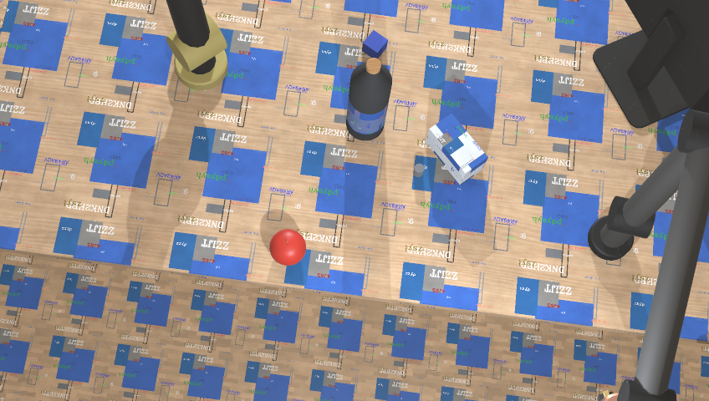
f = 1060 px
Operator: What's the distance to point (688,226) from the camera position, in m? Reply in plain English.
Robot: About 1.77m from the camera.
Operator: Depth to the bottle located at (368,99), please. [m] Reply in plain English.
Robot: It's about 2.21m away.
Operator: Which has the larger depth value, point (683,214) or the box located at (456,149)? Reply in plain English.
Robot: Probably the box located at (456,149).
Operator: How far is point (492,307) from where the picture was taken, in m? Reply in plain English.
Robot: The camera is 2.32m from point (492,307).
Operator: From the viewpoint of this shot, is point (460,175) under 5m away? Answer yes or no.
Robot: yes
